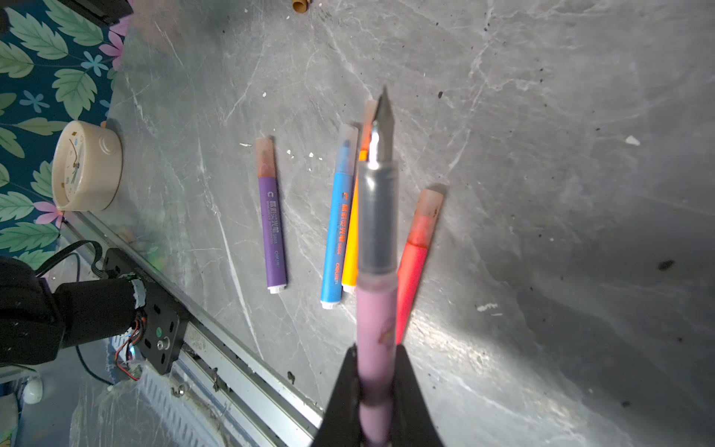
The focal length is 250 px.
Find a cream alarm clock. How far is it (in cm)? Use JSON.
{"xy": [86, 166], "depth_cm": 35.1}
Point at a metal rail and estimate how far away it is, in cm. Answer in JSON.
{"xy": [232, 360], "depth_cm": 24.7}
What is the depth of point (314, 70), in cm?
22.9
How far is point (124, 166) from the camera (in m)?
0.376
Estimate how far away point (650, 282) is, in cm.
12.5
